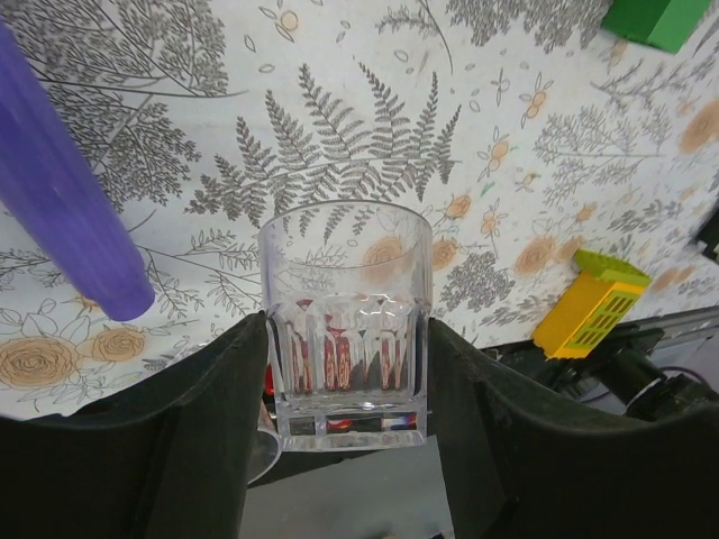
Farther one, the spot at pixel 585,239 or the spot at pixel 326,186? Return JSON.
=> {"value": "spot at pixel 585,239"}
Farther one, the spot at pixel 517,173 or the spot at pixel 260,444? Return JSON.
=> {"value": "spot at pixel 517,173"}
Farther one, the spot at pixel 228,385 or the spot at pixel 266,35? Return JSON.
=> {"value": "spot at pixel 266,35"}
